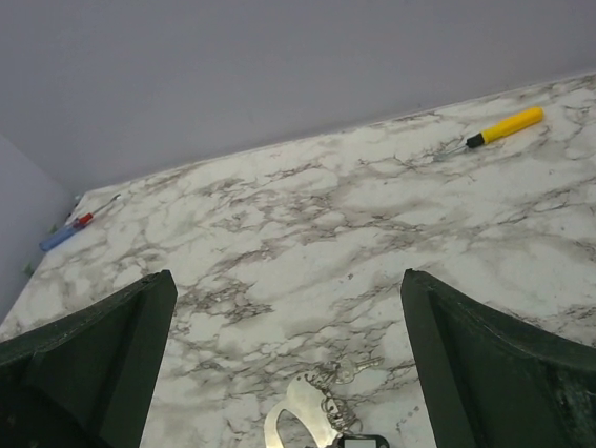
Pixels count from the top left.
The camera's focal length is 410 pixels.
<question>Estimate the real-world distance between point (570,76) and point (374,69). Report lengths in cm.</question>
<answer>About 26.6 cm, straight-line.</answer>
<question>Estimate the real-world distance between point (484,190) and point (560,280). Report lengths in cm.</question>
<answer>About 14.3 cm, straight-line.</answer>
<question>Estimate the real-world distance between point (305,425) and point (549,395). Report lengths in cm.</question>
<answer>About 38.4 cm, straight-line.</answer>
